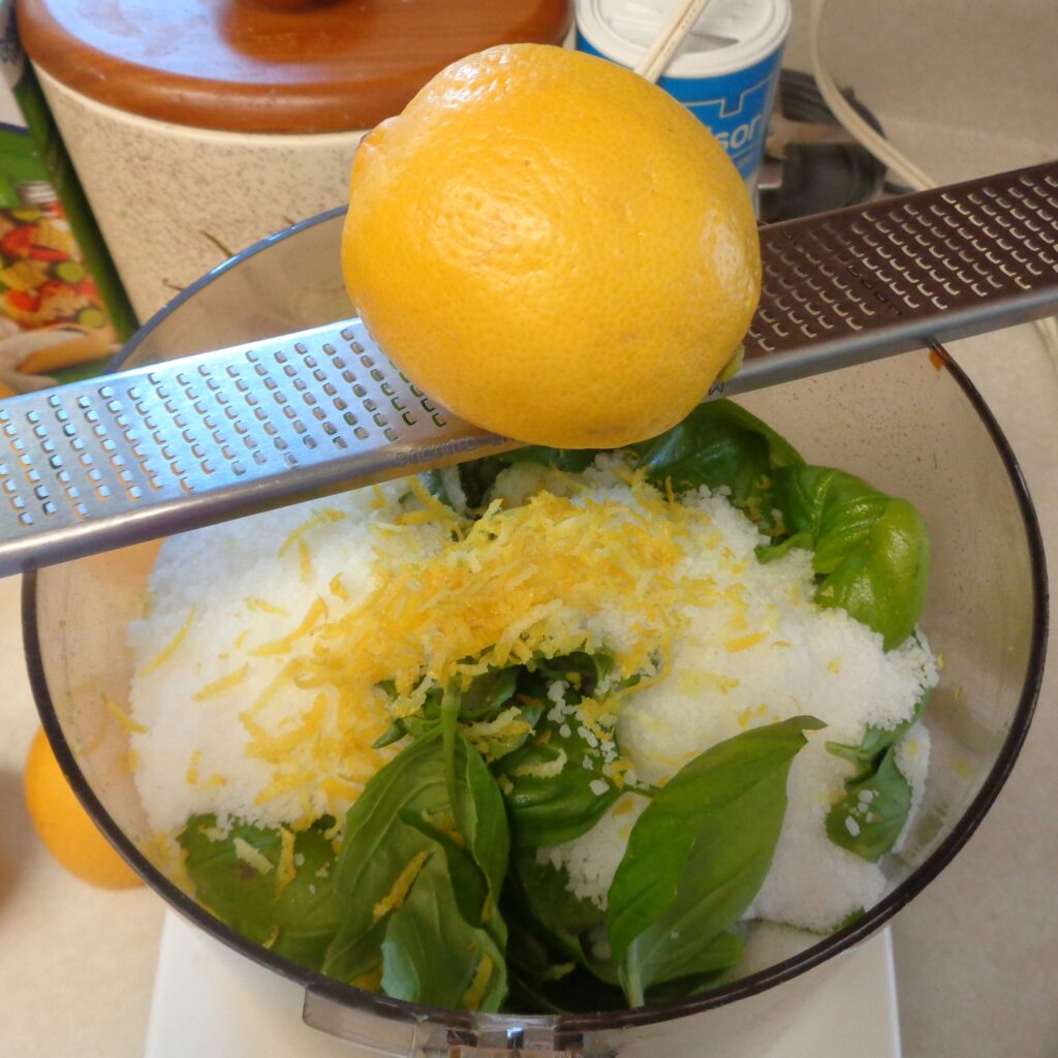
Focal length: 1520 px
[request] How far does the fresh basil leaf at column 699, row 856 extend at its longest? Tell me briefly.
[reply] Roughly 64 mm.
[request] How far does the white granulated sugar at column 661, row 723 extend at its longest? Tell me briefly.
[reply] Roughly 175 mm.
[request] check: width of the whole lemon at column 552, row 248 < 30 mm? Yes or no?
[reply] no
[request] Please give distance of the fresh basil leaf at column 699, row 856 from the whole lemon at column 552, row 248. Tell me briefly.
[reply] roughly 121 mm
